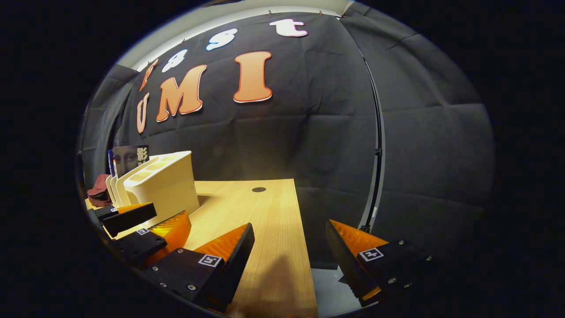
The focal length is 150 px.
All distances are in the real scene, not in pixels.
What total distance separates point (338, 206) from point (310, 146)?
1.188 feet

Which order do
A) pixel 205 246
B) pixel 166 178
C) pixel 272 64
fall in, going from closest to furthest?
pixel 205 246 < pixel 166 178 < pixel 272 64

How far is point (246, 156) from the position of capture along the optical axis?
1.971 feet

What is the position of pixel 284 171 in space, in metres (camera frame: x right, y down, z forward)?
(0.018, -0.008, 0.632)

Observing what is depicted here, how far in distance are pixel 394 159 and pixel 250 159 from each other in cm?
63.5

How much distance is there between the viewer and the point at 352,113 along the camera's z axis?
0.52 m

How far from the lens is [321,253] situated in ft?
2.57

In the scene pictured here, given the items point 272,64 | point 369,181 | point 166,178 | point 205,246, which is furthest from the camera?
point 369,181

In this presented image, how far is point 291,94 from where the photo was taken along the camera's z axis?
0.51 metres

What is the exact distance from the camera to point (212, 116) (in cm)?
52.5

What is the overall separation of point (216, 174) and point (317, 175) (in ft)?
1.51

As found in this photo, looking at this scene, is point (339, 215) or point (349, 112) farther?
point (339, 215)

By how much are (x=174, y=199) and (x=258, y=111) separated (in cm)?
46.3

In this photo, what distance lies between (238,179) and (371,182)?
624mm

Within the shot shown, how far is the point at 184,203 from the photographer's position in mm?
305

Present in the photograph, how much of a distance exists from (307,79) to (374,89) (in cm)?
30.5

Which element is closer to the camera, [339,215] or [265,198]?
[265,198]

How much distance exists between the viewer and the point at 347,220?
685 millimetres

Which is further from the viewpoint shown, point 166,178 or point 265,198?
point 265,198

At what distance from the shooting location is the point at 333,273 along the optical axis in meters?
0.76

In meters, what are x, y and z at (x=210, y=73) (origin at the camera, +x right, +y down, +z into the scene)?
(-0.308, -0.504, 0.443)

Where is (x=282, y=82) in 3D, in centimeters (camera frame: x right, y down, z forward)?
(1.1, -41.4, 48.5)

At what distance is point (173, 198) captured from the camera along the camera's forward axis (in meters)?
0.26
